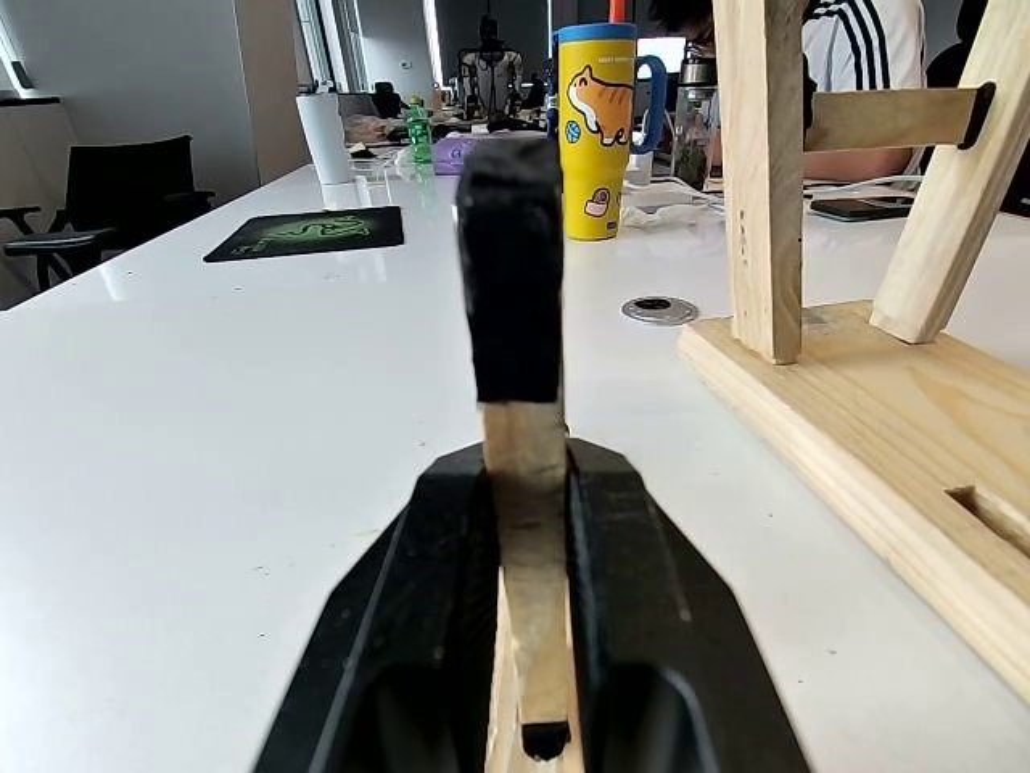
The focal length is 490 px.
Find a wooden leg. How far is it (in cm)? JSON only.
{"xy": [760, 33], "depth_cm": 19.4}
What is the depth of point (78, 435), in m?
0.28
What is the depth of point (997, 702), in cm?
13.7
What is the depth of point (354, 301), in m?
0.45
